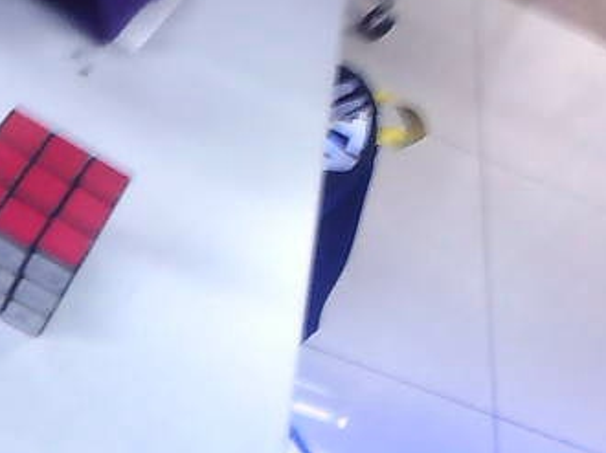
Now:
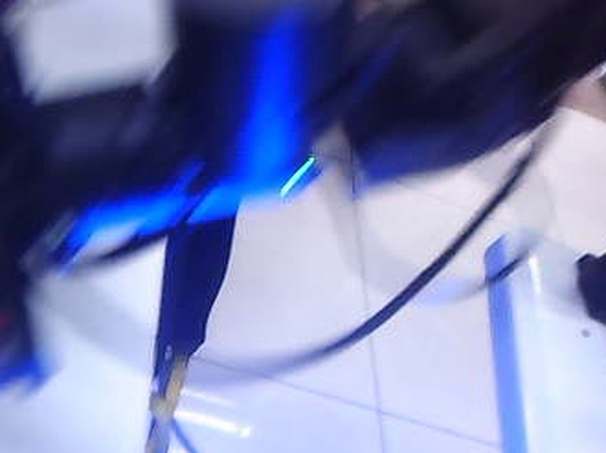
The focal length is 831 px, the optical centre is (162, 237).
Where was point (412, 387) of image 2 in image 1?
[531, 395]
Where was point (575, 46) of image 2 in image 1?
moved
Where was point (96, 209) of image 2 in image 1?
moved
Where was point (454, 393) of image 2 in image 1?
[577, 404]
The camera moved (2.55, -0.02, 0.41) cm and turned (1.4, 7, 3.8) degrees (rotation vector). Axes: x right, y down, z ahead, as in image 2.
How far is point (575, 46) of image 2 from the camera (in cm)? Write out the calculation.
In image 1: it moved, so can't triangulate
Depth by eye ≈ 29.1 cm
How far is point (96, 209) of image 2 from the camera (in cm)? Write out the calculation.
In image 1: it moved, so can't triangulate
Depth by eye ≈ 29.4 cm
